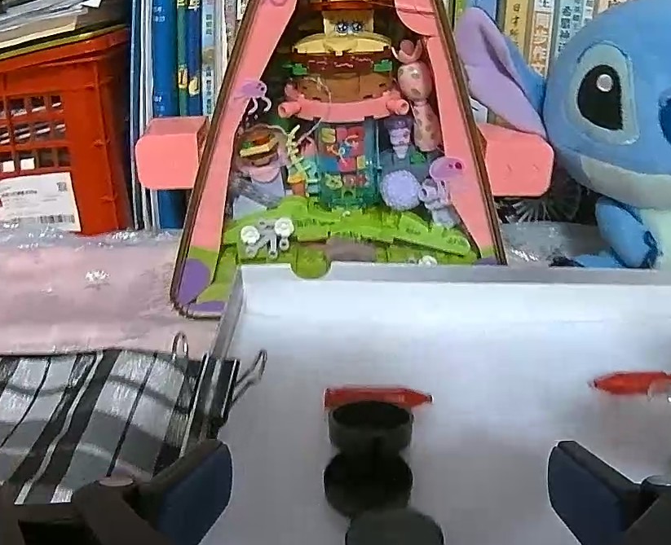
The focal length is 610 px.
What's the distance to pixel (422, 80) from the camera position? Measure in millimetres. Estimated at 275mm.
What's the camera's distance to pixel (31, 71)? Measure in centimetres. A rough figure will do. Roughly 34cm.
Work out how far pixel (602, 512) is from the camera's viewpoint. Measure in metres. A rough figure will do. I'd say 0.10m.
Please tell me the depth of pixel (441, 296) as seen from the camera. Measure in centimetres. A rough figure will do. Pixel (441, 296) sits about 31cm away.
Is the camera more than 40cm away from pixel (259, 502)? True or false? False.
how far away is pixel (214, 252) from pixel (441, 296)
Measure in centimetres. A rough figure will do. About 12cm apart.
